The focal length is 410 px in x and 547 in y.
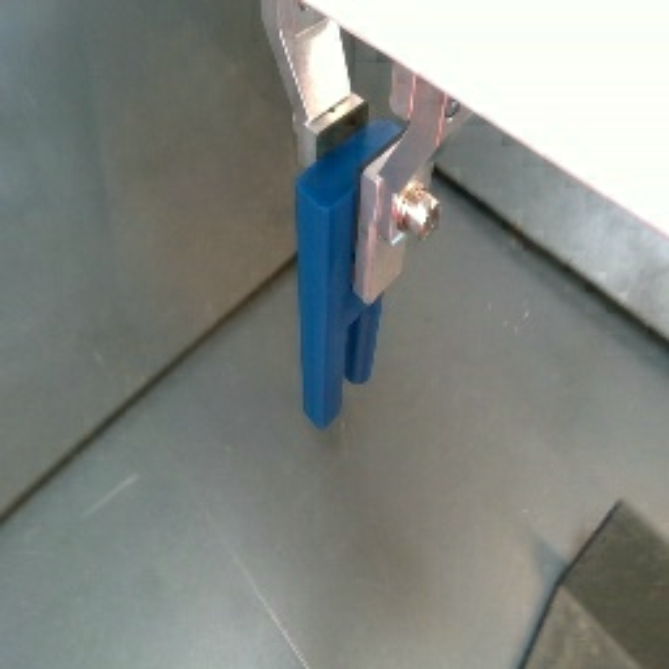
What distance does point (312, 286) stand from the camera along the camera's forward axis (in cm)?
14.5

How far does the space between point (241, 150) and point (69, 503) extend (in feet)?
0.582

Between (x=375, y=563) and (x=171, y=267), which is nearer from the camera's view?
(x=375, y=563)

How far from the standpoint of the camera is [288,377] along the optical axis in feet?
0.807

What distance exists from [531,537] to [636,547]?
4.4 centimetres

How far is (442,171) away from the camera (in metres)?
0.324

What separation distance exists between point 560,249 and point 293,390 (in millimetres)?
199

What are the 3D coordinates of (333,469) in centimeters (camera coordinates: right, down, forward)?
(0.4, 5.3, 22.1)

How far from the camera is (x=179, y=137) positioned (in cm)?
23.4

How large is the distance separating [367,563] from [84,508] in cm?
14.5

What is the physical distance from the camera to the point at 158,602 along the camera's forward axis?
0.190m

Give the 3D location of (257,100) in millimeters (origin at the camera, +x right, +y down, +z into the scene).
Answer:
(-44, -113, 259)

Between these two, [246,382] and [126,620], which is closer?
[126,620]

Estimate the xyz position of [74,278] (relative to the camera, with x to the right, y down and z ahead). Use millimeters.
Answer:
(-130, -23, 209)

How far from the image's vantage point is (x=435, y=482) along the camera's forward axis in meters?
0.220

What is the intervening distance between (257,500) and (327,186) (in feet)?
0.444

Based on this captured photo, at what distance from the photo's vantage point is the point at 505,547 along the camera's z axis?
205 mm

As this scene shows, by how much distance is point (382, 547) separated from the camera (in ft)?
0.670

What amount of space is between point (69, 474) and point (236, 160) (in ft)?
0.537

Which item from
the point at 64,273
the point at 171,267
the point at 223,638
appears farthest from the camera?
the point at 171,267

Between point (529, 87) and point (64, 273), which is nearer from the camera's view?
point (529, 87)

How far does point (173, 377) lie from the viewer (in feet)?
0.800

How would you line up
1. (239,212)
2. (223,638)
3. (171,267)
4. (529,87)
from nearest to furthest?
(529,87)
(223,638)
(171,267)
(239,212)
